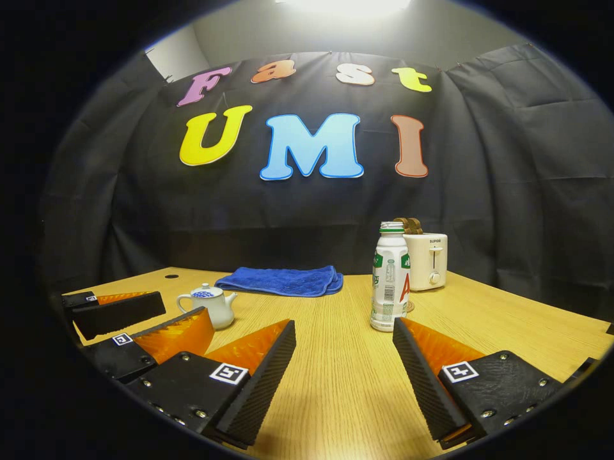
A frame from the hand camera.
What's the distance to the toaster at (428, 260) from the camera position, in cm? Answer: 43.0 cm.
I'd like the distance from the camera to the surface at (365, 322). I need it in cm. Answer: 31.3 cm.
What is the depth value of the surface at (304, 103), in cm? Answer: 65.6 cm.
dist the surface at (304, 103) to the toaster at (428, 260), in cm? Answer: 76.4 cm.
